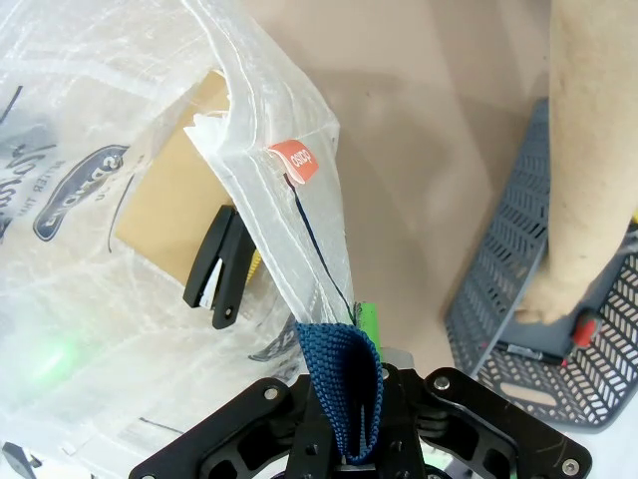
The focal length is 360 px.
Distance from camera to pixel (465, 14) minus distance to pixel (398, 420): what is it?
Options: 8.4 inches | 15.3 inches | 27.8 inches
8.4 inches
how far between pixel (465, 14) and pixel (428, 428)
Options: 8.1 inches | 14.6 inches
14.6 inches
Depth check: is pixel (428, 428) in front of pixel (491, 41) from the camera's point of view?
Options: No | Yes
Yes
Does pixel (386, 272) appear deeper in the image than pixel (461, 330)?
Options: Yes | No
Yes
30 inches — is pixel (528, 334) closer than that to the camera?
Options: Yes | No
Yes
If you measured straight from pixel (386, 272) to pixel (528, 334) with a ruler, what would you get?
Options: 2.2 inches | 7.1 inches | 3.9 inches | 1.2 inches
7.1 inches
